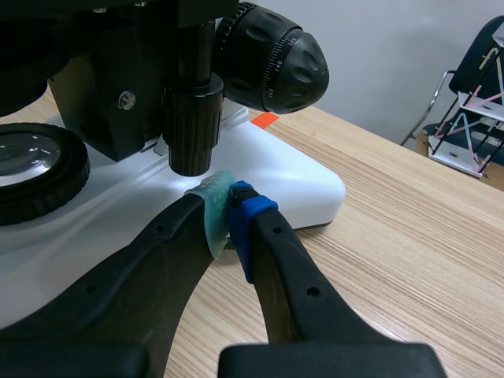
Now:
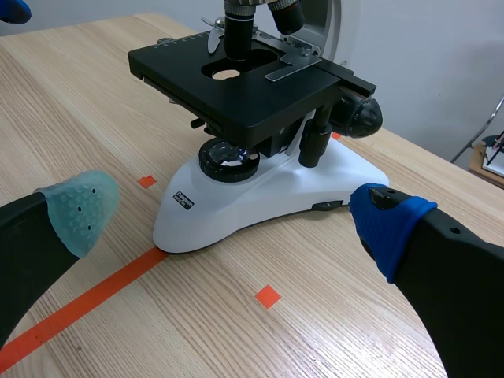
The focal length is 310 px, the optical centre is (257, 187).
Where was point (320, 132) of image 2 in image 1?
[198, 94]
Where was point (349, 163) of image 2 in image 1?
[278, 163]
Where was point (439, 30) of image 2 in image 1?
[372, 13]
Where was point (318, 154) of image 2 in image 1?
[203, 145]
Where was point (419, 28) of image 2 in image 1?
[351, 12]
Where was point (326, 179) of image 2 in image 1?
hidden
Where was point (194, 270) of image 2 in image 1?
out of view
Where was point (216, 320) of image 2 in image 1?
out of view
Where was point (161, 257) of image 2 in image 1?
out of view
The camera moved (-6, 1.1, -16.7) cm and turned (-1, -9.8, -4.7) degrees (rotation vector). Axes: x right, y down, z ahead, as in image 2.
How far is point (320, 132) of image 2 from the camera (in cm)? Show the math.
In image 1: (198, 94)
Lens distortion: small
Without the rotation = (198, 94) rotated by (1, 9.8, 4.7) degrees = (259, 87)
Parallax in x = 259 - 320 = -61 px
Pixels from centre = 259 - 257 = 2 px
Depth = (focal length * move right - pixels from centre * move ahead) / parallax = (310 * (-6) - 2 * (-16.7)) / (-61) = (-1860 - (-33.4)) / (-61) = -1826.6 / (-61) = 29.9 cm
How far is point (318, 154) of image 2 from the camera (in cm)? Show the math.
In image 1: (203, 145)
Lens distortion: small
Without the rotation = (203, 145) rotated by (1, 9.8, 4.7) degrees = (260, 138)
Parallax in x = 260 - 318 = -58 px
Pixels from centre = 260 - 257 = 3 px
Depth = (focal length * move right - pixels from centre * move ahead) / parallax = (310 * (-6) - 3 * (-16.7)) / (-58) = (-1860 - (-50.1)) / (-58) = -1809.9 / (-58) = 31.2 cm
